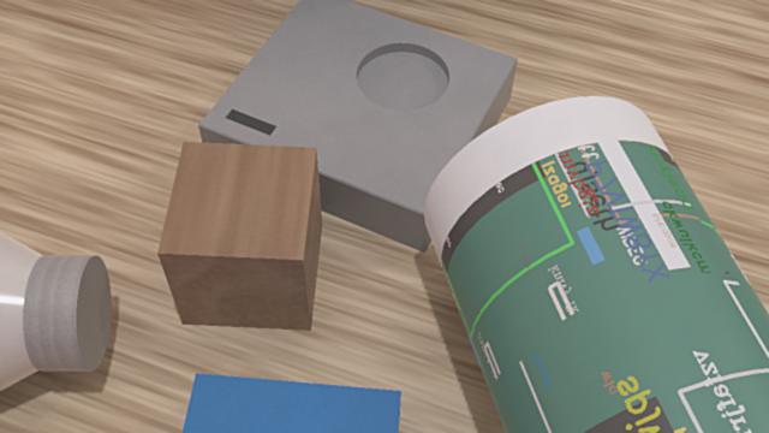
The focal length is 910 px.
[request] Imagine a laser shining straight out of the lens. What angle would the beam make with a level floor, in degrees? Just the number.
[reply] 54
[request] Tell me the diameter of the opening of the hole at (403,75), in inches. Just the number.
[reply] 1.2
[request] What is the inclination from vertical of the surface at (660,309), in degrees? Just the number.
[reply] 83
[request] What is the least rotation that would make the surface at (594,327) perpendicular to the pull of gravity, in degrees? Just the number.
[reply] 28
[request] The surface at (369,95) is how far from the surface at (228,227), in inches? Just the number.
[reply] 3.1
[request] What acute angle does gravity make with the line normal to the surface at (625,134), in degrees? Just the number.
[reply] 22
